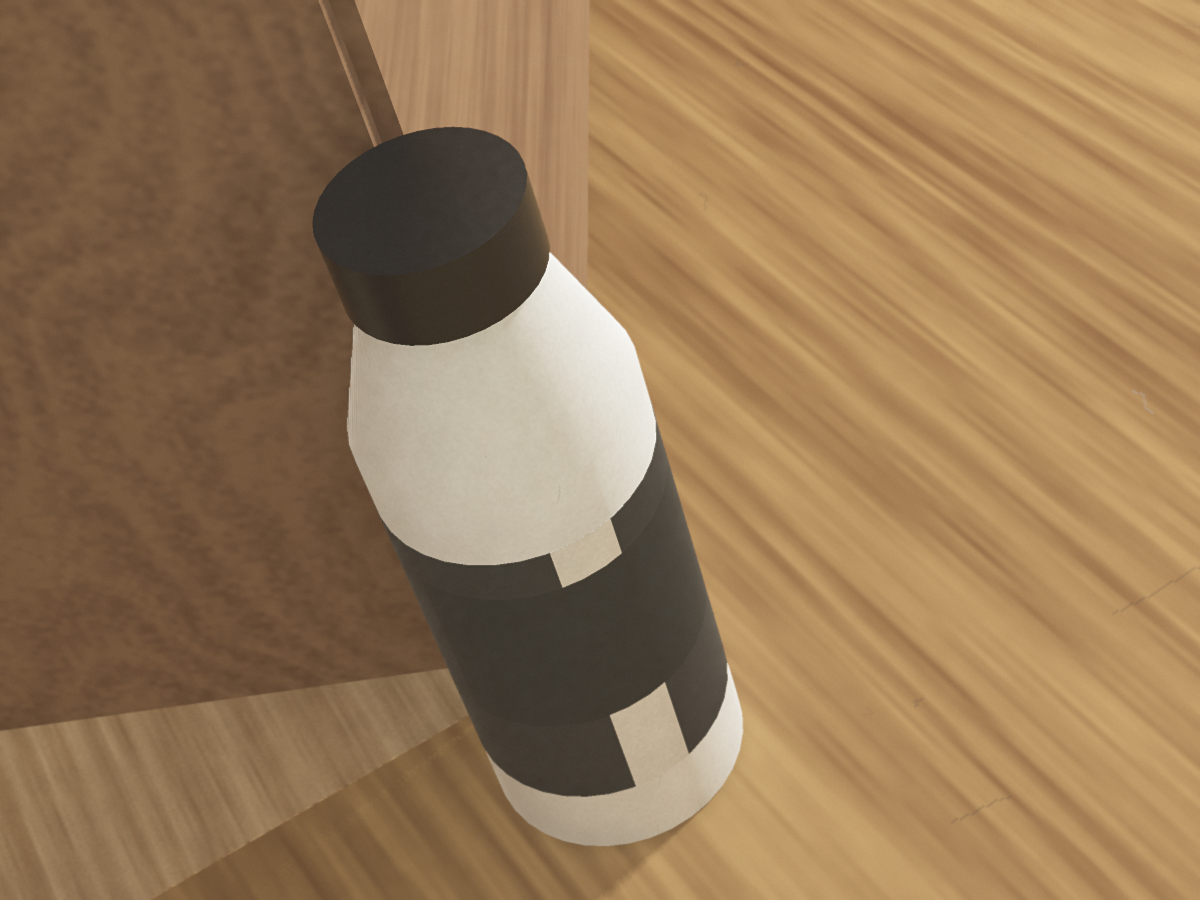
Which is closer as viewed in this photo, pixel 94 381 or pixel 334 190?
pixel 334 190

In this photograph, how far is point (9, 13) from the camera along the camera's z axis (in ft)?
0.969

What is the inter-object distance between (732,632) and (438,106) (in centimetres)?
11.2

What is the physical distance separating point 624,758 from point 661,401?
0.347 ft

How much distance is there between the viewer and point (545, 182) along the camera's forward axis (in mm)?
431

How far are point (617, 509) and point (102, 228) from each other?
0.288 feet

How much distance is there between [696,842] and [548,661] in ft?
0.175

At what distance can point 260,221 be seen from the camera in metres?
0.322

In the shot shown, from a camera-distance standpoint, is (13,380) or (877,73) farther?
(877,73)

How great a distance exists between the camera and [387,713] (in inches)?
15.59

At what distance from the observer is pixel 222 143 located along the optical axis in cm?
31.1

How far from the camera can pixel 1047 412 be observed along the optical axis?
411mm

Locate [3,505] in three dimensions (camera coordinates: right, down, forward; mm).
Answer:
(-101, 9, 368)

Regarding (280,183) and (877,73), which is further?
(877,73)

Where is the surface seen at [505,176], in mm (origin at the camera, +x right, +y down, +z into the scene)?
(-13, -37, 291)

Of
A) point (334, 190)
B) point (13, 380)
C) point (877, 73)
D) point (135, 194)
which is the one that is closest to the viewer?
point (334, 190)

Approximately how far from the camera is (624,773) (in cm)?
35.1

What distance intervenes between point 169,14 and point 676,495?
10.5 cm

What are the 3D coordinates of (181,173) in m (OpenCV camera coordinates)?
(-0.061, -0.040, 0.315)

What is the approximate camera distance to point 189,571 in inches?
14.97

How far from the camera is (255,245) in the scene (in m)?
0.325

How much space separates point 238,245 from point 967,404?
0.156m

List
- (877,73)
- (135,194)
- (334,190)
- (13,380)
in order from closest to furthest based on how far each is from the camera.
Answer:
(334,190) → (135,194) → (13,380) → (877,73)
